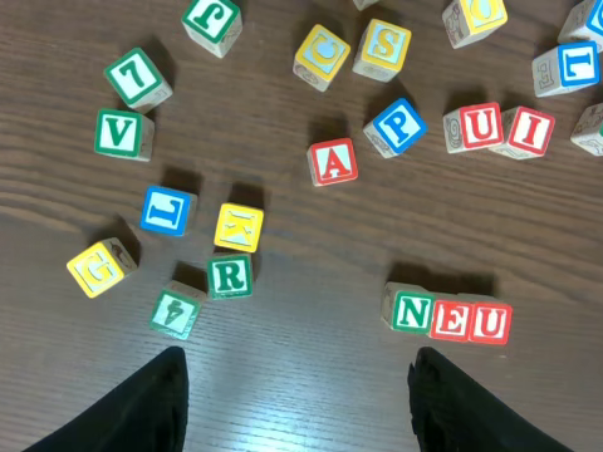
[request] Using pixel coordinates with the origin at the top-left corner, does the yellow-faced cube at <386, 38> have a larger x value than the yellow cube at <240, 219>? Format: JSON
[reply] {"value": "yes"}
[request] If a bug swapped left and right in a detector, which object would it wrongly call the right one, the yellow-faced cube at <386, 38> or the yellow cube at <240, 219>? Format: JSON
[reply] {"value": "the yellow cube"}
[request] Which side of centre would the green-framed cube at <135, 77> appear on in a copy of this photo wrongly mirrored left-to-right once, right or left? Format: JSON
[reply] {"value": "right"}
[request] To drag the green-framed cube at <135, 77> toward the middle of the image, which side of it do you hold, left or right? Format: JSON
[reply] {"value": "right"}
